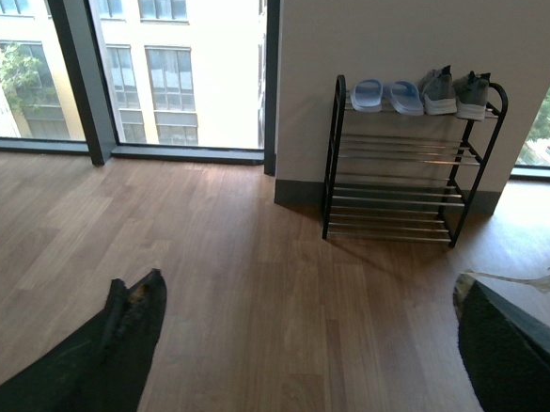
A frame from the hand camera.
How much distance separates the camera from the point at (254, 325)? Use a full sentence. Answer: In this image, the depth of the point at (254, 325) is roughly 95.5 centimetres.
Depth of the point at (287, 4) from the viewer? Use a full sentence. Answer: The camera is separated from the point at (287, 4) by 106.0 centimetres.
Tell me how far it is between the point at (240, 240) and the point at (338, 87). Use a full sentence. Answer: Measured point to point, the point at (240, 240) and the point at (338, 87) are 57.7 centimetres apart.
Estimate depth: the point at (240, 240). Use a full sentence. Answer: By my estimate, the point at (240, 240) is 125.9 centimetres from the camera.
